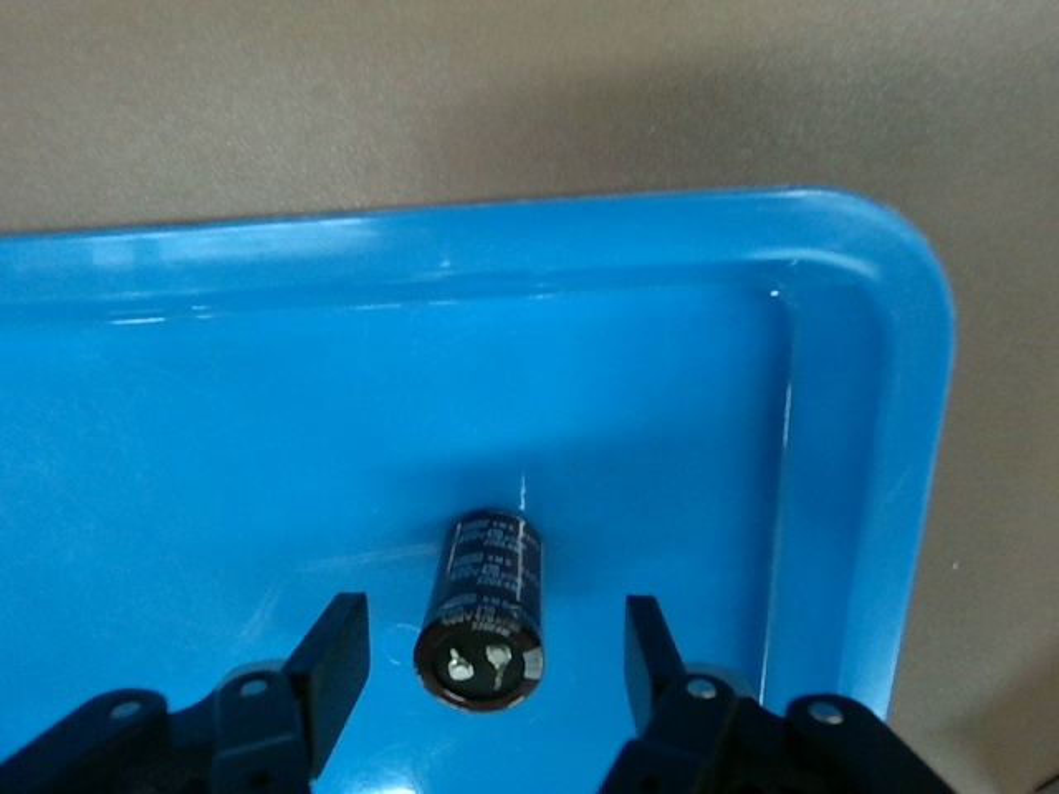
<question>How far does the capacitor located at x=487, y=614 sit from the blue tray located at x=861, y=430 (cm)? No need to be exact.</question>
<answer>That's roughly 10 centimeters.</answer>
<question>Give an estimate of the overall length of the capacitor located at x=487, y=614. (Unit: cm) No need to be exact.</question>
<answer>Looks like 5 centimeters.</answer>
<question>Please tell me the depth of the capacitor located at x=487, y=614 as seen from the camera. (Unit: cm) No need to be exact.</question>
<answer>Depth: 14 centimeters.</answer>
<question>Tell me if the capacitor located at x=487, y=614 is wider than 1 centimeter.</question>
<answer>Yes.</answer>
